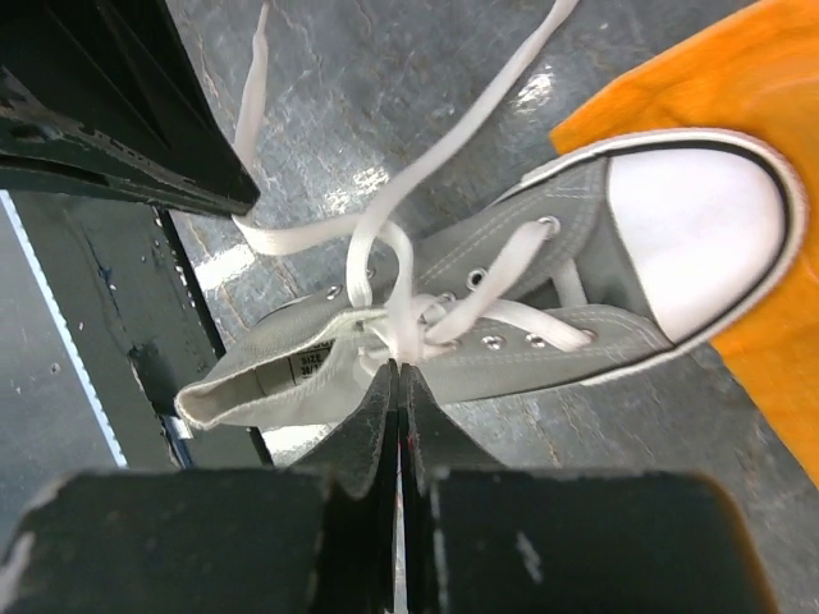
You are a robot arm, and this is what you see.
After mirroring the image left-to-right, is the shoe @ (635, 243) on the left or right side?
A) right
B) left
B
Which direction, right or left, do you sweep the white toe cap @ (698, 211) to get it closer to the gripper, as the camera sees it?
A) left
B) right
A
